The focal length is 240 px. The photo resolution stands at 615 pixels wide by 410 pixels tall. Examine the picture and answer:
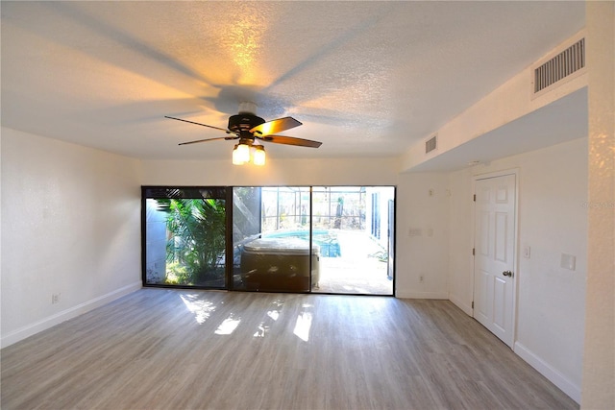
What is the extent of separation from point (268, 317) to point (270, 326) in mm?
278

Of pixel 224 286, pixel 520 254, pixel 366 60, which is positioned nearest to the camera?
pixel 366 60

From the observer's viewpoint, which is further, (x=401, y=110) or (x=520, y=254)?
(x=520, y=254)

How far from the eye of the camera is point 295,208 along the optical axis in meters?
4.60

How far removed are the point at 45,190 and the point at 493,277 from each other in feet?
18.5

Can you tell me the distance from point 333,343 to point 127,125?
320 centimetres

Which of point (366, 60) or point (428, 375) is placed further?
point (428, 375)

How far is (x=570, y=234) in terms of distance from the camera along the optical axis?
2.08m

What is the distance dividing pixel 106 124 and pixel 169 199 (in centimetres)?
230

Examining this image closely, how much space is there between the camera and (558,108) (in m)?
1.33

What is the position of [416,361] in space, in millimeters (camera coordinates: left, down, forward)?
(-1092, 1568, 2436)

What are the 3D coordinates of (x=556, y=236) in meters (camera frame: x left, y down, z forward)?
(-2.25, 0.29, 2.20)

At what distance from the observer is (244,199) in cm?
459

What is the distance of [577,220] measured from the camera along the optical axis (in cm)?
203

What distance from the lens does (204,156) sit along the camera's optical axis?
404 centimetres

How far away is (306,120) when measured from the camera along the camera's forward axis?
225 cm

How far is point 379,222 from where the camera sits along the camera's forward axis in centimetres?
545

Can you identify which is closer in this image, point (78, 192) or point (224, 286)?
point (78, 192)

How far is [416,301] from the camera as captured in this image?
3.94 m

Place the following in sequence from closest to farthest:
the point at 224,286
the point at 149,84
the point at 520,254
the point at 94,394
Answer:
the point at 149,84 → the point at 94,394 → the point at 520,254 → the point at 224,286

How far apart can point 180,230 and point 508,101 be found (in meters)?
4.95

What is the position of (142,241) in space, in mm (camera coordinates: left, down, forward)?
(3067, 679, 4527)

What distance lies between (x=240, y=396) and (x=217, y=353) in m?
0.67
